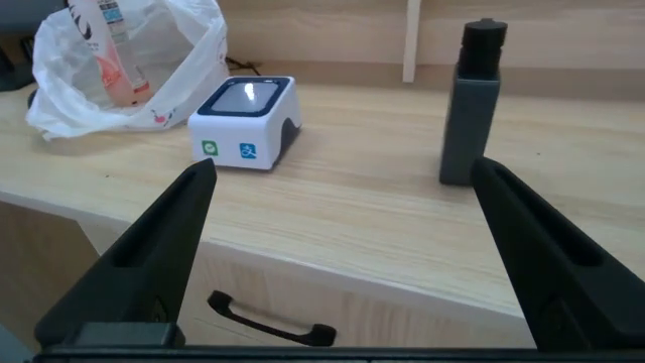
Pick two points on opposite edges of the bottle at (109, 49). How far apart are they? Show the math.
True size ≈ 5.6 cm
Edges: (95, 56), (129, 41)
Size in the image = √((129 - 95)² + (56 - 41)²) = 37 px
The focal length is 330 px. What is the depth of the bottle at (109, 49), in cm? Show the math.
Distance from the camera = focal length × true size / size in the image = 330 × 5.6 / 37 = 49.9 cm
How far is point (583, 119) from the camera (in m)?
0.406
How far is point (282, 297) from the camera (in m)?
0.299
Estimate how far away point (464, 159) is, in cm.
29.9
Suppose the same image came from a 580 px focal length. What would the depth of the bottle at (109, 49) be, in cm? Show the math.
Distance from the camera = focal length × true size / size in the image = 580 × 5.6 / 37 = 87.8 cm
